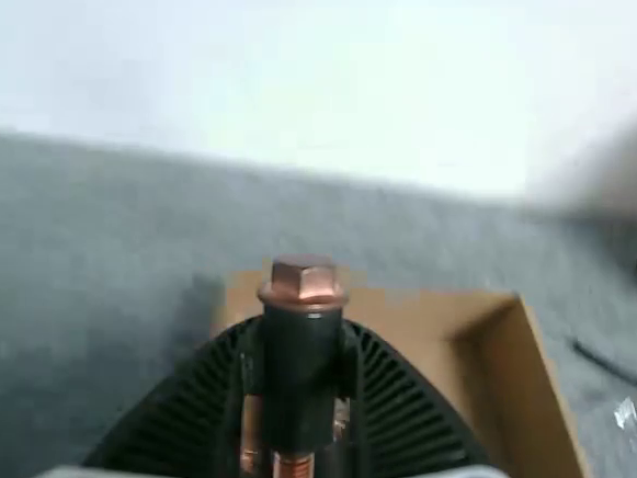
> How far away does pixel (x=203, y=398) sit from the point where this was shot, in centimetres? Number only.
9.4
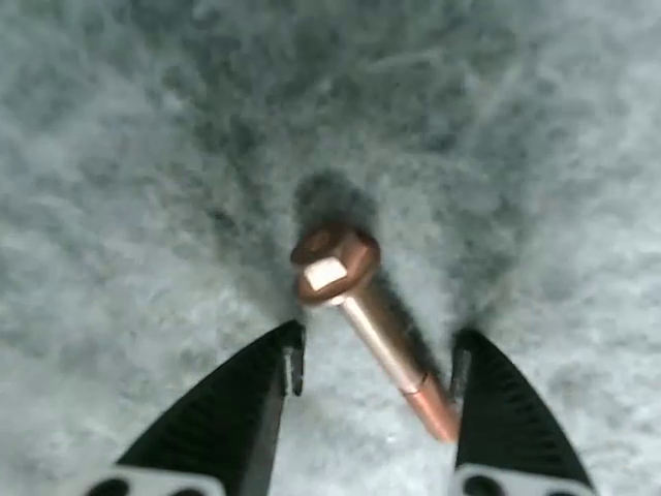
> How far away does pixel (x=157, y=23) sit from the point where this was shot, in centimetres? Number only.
8.0
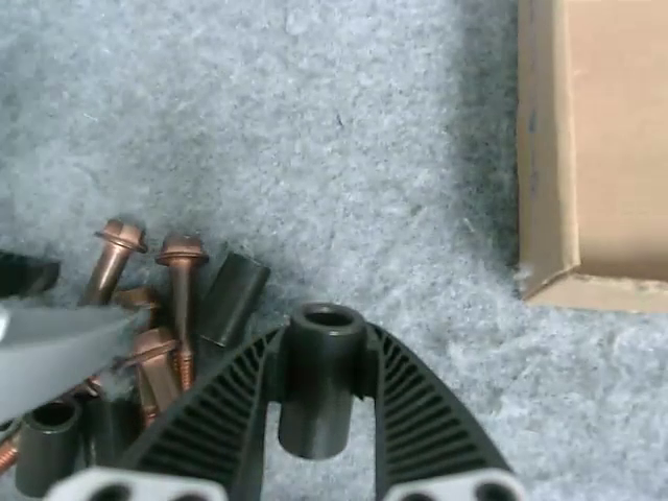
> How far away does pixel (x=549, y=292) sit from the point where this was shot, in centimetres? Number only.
14.6
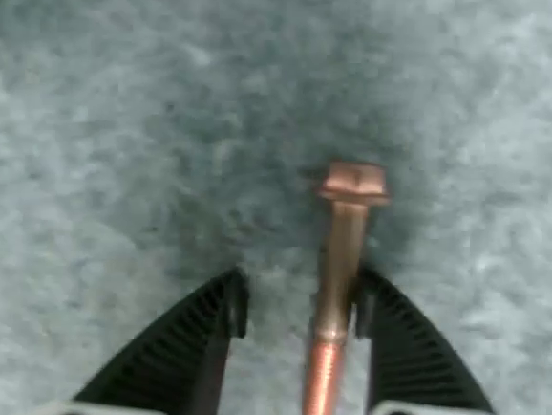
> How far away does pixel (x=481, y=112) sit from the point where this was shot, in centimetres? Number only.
11.1
